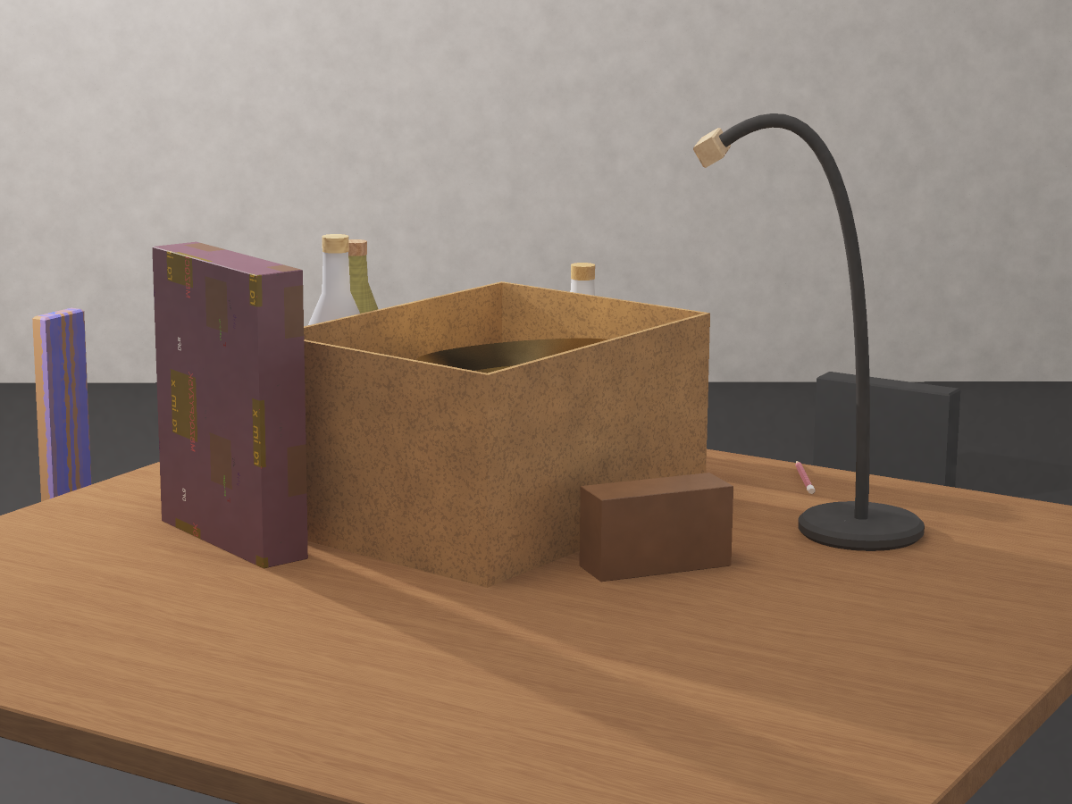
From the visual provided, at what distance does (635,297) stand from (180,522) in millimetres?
3513

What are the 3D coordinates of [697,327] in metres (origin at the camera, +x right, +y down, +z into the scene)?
(0.180, -0.083, 2.410)

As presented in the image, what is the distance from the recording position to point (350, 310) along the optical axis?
2429mm

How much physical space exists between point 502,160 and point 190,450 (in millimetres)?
3448

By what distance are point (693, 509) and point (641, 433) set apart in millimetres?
166

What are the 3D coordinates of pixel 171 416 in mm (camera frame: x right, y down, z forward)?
(-395, 16, 2332)

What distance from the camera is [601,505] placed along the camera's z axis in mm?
2171

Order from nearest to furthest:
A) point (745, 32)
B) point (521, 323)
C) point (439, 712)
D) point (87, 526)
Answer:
point (439, 712) → point (87, 526) → point (521, 323) → point (745, 32)

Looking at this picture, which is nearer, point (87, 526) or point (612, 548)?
point (612, 548)

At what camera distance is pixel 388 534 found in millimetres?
2242

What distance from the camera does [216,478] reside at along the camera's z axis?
2.273 meters

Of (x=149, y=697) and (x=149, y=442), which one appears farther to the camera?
(x=149, y=442)

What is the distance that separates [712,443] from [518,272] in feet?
2.776

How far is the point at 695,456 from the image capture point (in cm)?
244.8

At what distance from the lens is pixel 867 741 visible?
5.878ft

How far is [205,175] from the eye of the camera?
5654 mm

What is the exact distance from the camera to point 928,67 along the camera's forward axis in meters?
5.659
